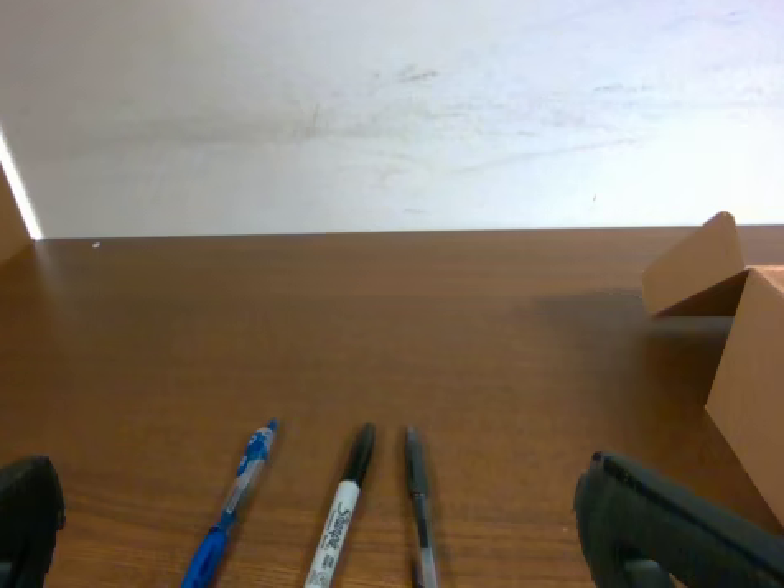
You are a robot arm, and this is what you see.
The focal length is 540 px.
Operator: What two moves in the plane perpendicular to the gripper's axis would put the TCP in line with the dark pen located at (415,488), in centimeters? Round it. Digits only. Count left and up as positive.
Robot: -5, -15
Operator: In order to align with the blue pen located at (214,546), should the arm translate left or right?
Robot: left
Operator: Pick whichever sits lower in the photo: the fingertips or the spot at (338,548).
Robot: the spot at (338,548)
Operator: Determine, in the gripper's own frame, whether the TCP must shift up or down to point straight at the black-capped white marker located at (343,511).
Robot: down
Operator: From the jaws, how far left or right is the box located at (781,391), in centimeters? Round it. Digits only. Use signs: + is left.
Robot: -22
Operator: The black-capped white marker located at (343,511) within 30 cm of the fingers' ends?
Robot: yes
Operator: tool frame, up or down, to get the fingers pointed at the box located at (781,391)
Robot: down
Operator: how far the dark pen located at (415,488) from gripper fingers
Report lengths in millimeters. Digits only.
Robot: 218
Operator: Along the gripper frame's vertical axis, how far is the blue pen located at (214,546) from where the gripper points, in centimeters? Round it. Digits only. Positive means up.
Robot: -16
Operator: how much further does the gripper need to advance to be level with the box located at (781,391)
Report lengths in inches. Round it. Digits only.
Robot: 6
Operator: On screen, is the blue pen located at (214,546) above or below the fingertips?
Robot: below
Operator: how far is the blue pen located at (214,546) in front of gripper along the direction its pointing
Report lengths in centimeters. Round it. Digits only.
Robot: 12
